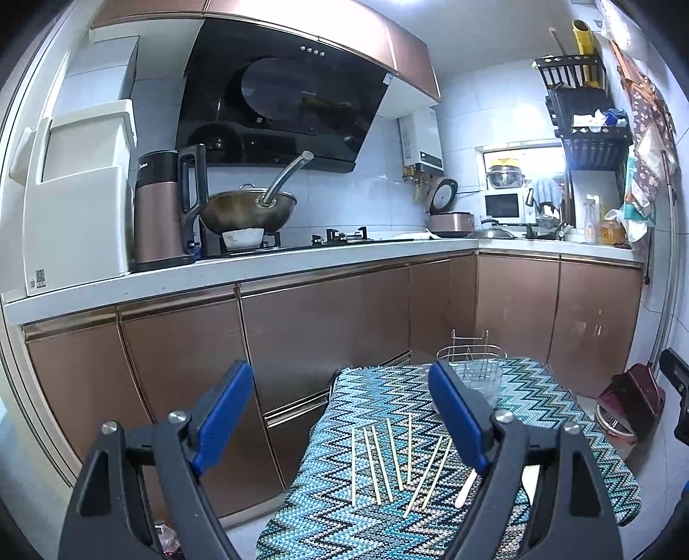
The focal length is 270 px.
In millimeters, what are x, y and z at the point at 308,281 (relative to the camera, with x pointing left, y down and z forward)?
(77, -22, 621)

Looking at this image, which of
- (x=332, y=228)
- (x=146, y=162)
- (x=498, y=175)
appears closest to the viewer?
(x=146, y=162)

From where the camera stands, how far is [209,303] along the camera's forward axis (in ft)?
1.567

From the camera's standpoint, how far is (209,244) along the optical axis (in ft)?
2.907

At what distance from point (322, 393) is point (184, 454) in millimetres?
670

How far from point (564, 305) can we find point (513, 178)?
984 millimetres

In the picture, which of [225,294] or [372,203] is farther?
[372,203]

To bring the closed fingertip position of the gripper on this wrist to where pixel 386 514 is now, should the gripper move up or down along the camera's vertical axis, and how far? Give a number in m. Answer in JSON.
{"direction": "down", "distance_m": 0.281}

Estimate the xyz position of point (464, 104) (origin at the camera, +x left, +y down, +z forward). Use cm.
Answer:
(-95.7, -144.0, 150.2)

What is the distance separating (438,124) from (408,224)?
0.952 m

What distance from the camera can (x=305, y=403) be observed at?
2.137 ft

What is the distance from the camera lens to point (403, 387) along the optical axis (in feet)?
2.013

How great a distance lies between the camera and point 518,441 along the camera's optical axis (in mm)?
61

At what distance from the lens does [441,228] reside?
165.0 cm

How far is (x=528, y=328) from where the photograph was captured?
105.2cm

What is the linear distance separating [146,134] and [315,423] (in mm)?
1232

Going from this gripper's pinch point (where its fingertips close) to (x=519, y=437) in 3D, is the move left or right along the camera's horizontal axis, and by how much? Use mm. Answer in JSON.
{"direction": "right", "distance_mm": 60}

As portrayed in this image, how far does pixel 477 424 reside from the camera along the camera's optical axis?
3.00 inches

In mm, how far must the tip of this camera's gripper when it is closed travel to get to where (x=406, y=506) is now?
328

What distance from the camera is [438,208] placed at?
1.736m

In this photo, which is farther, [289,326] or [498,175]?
[498,175]

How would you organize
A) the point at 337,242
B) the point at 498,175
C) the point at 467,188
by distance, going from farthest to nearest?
the point at 467,188 > the point at 498,175 > the point at 337,242

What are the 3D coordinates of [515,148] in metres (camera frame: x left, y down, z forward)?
(-1.231, -0.997, 1.364)

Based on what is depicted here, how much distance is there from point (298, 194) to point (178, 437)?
49.26 inches

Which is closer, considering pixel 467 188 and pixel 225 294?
pixel 225 294

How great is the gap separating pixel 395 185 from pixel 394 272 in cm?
102.3

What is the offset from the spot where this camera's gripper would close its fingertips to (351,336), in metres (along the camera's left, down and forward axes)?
(-0.028, 0.094, 0.601)
